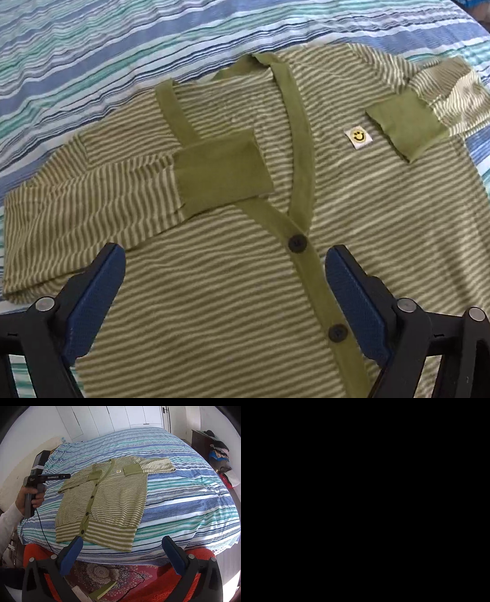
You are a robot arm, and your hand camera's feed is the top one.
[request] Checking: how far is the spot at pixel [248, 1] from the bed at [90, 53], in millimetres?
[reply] 297 millimetres.
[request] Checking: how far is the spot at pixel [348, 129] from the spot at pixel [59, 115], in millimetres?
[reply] 382 millimetres.
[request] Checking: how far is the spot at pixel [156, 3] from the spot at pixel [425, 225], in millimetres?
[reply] 574 millimetres.
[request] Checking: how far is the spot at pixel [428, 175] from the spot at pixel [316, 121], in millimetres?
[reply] 138 millimetres.
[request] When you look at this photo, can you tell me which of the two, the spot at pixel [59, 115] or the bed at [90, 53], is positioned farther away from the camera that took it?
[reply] The bed at [90, 53].
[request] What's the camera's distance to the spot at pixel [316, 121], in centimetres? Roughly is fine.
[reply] 28 centimetres.
